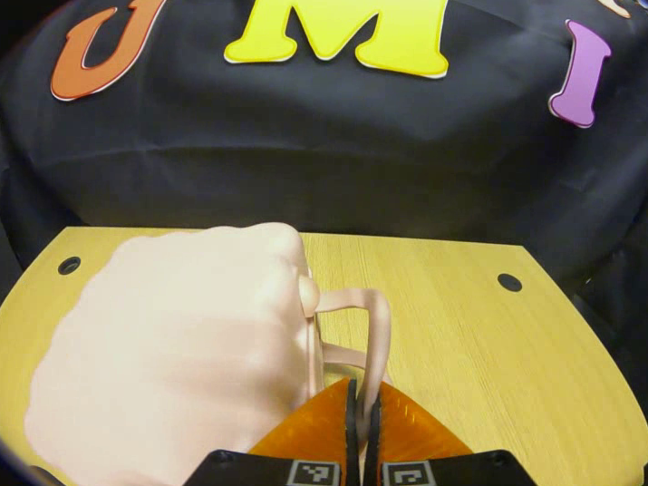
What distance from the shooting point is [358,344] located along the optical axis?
1.069 feet

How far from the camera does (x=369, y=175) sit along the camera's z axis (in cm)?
46.4

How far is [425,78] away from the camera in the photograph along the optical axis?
0.35 metres

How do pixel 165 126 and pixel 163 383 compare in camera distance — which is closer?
pixel 163 383

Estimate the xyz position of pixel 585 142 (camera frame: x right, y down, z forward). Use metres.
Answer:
(0.519, -0.257, 0.380)

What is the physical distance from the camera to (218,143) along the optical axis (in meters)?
0.43

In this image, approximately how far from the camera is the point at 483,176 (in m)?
0.45

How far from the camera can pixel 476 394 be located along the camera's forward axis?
256 millimetres

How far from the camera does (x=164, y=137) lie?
41.0 centimetres

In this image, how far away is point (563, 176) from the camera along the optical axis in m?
0.44

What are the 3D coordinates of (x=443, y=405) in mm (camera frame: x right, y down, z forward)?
(124, 200, 248)

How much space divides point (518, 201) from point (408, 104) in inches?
12.53

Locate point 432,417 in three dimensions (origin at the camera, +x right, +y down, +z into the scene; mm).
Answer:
(41, 79, 90)

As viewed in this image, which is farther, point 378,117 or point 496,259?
point 496,259

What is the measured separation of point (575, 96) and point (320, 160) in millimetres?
503

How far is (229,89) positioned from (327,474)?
48.7 centimetres

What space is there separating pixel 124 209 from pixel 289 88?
0.41 m

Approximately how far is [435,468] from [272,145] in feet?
1.53

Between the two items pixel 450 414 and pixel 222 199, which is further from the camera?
pixel 222 199

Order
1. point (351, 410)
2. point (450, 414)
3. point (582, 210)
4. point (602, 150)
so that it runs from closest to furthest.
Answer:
point (351, 410)
point (450, 414)
point (602, 150)
point (582, 210)

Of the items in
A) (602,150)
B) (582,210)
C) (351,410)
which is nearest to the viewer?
(351,410)

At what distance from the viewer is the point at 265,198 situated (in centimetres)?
49.2

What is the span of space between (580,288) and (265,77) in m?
0.99
